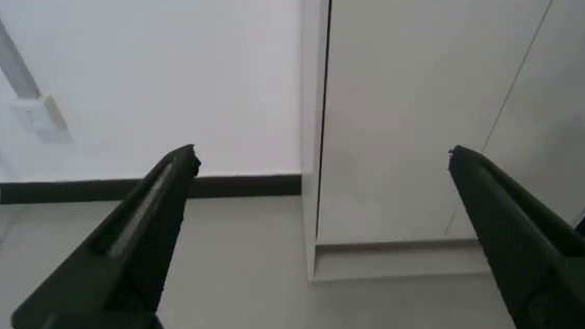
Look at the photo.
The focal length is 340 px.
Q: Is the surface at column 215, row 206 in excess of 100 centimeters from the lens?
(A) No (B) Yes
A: (A) No
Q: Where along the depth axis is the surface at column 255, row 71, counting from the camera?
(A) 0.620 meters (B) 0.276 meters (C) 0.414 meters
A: (A) 0.620 meters
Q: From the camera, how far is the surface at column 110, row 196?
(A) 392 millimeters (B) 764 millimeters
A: (B) 764 millimeters
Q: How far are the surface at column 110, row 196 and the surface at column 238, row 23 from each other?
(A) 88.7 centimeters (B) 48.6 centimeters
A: (B) 48.6 centimeters
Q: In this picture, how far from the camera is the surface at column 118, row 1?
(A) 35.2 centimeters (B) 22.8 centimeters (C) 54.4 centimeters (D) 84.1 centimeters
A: (C) 54.4 centimeters
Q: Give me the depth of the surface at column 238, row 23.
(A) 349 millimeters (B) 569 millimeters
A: (B) 569 millimeters
